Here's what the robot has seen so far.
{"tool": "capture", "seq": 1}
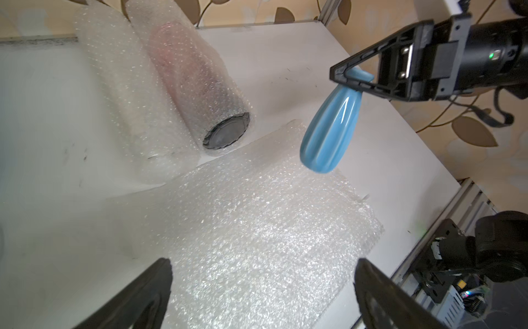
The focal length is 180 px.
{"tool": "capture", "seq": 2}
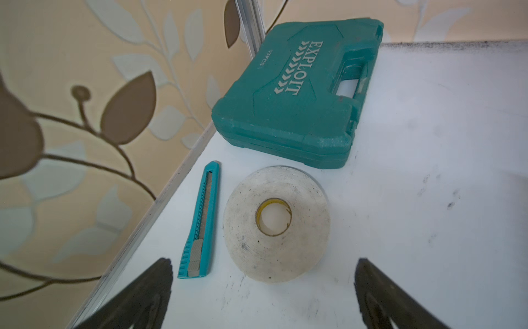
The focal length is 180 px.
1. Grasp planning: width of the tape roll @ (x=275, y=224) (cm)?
11.9
